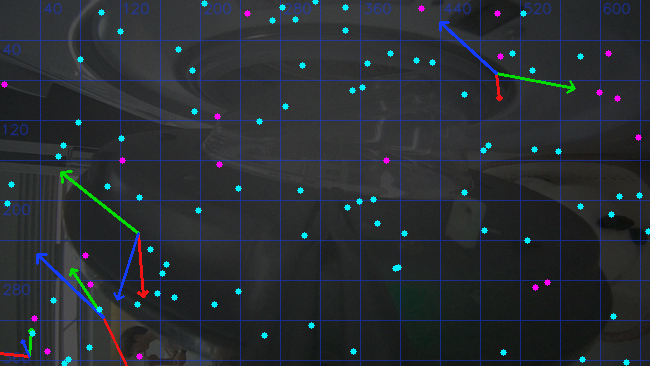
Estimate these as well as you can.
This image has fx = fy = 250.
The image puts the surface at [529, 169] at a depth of 401 millimetres.
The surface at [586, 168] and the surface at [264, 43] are 446 millimetres apart.
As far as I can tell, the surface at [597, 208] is 337 millimetres from the camera.
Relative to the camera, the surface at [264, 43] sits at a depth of 143 millimetres.
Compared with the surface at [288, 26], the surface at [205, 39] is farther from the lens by 22 millimetres.
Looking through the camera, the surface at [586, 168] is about 331 millimetres away.
